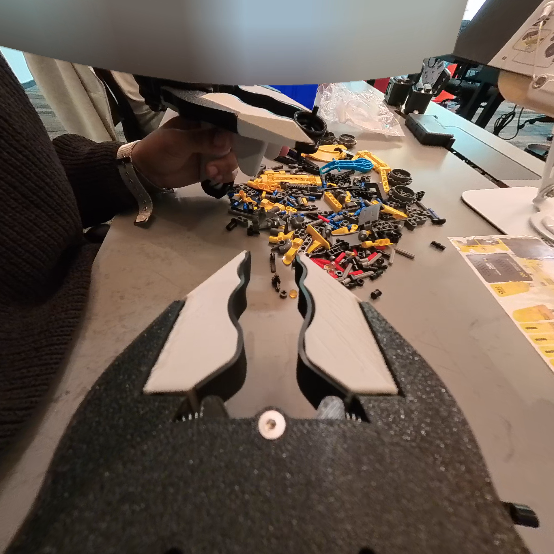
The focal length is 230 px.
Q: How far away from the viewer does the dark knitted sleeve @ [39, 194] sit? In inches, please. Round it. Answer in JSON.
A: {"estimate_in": 7}
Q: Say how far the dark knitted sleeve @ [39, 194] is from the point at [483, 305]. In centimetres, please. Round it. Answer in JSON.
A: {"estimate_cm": 40}
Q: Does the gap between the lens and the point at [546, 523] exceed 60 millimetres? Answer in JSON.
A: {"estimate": true}
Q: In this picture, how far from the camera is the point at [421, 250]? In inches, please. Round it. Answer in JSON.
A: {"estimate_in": 11}
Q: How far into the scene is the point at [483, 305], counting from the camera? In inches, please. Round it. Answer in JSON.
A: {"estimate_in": 9}
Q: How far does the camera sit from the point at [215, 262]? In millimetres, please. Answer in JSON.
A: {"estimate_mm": 245}
